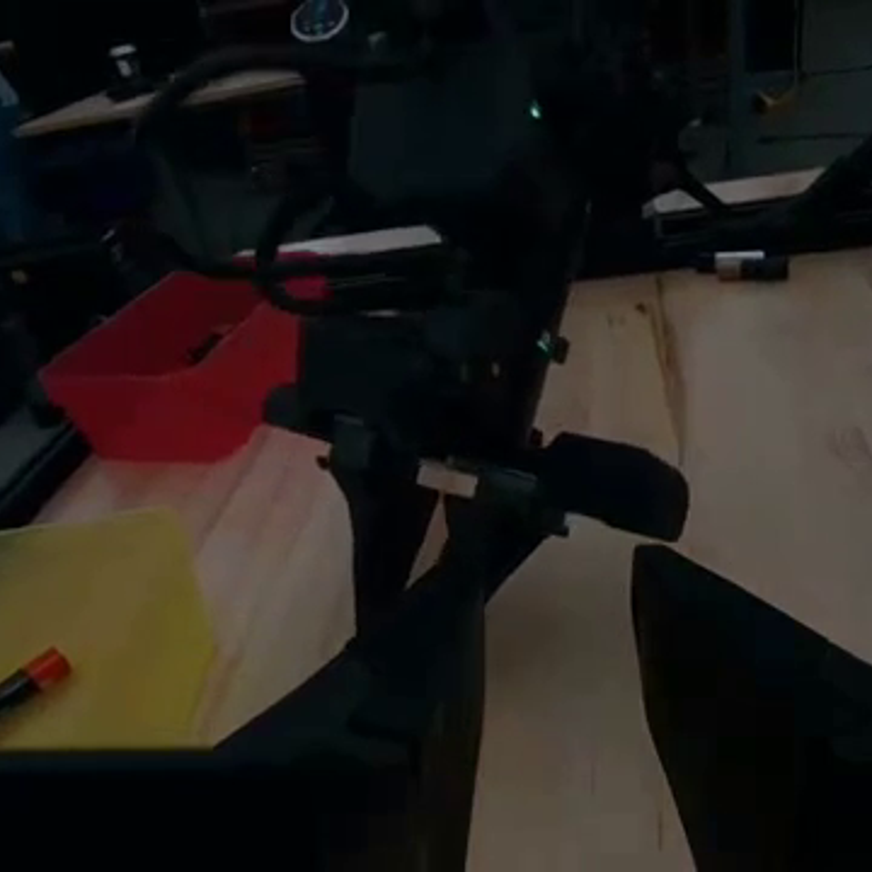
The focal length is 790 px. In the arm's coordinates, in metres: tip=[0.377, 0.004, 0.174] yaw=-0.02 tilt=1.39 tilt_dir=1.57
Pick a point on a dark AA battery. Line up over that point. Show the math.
Dark AA battery: pixel (44, 669)
Spot straight below the gripper: below the image
Offset right in the image ≈ -0.238 m
Offset up in the image ≈ 0.167 m
Image right, in the arm's axes = (cos(yaw), sin(yaw)) = (cos(-0.02), sin(-0.02)) = (1.000, -0.020)
Image up, in the arm's axes = (-sin(yaw), cos(yaw)) = (0.020, 1.000)
Move = offset right × image right + offset up × image up = -0.238 × (1.000, -0.020) + 0.167 × (0.020, 1.000) = (-0.235, 0.172) m
Target = tip + move = (0.377, 0.004) + (-0.235, 0.172) = (0.142, 0.176) m
Length of the move = √((-0.235)² + 0.172²) = 0.291 m
Lined up already (within 0.02 m)? 0.291 ≥ 0.02, so no
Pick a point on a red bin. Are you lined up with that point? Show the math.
Red bin: pixel (158, 386)
Spot straight below the gripper: below the image
Offset right in the image ≈ -0.226 m
Offset up in the image ≈ 0.335 m
Image right, in the arm's axes = (cos(yaw), sin(yaw)) = (cos(-0.02), sin(-0.02)) = (1.000, -0.020)
Image up, in the arm's axes = (-sin(yaw), cos(yaw)) = (0.020, 1.000)
Move = offset right × image right + offset up × image up = -0.226 × (1.000, -0.020) + 0.335 × (0.020, 1.000) = (-0.219, 0.340) m
Target = tip + move = (0.377, 0.004) + (-0.219, 0.340) = (0.158, 0.344) m
Length of the move = √((-0.219)² + 0.340²) = 0.404 m
Lined up (within 0.02 m)? 0.404 ≥ 0.02, so no
